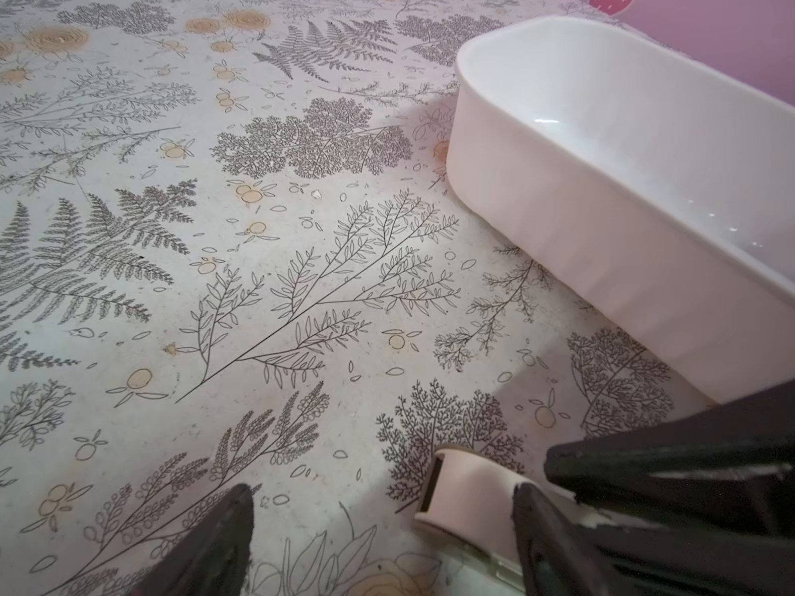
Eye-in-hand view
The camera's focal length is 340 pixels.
Prompt: Looking down from my wrist, is the white tray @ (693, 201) off to my left?
Response: no

Prompt: Approach-axis distance from fingertips to the white tray, please. Answer in a sentence.
Response: Only counting the approach direction, the white tray is forward of the fingertip plane by 17.6 cm.

Prompt: How far is the white tray from the tool's pointing line, up or down, in the wrist camera image? Answer in a sentence.
Response: The gripper's vertical error to the white tray, expressed in its own frame, is 4.4 cm up.

